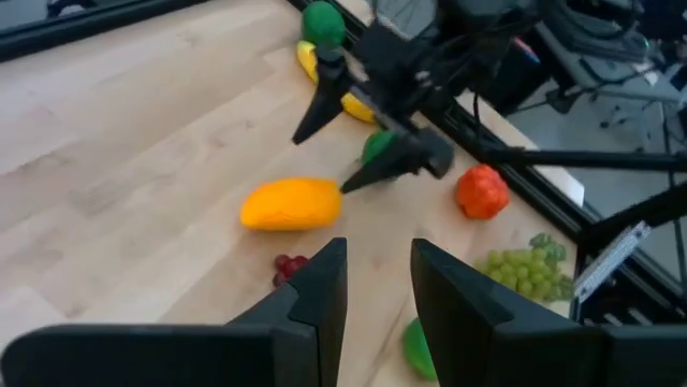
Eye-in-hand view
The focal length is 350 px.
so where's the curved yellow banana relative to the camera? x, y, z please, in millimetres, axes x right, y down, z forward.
(-63, -223, 524)
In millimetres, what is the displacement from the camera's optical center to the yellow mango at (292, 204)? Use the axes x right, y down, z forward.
(-55, 8, 354)
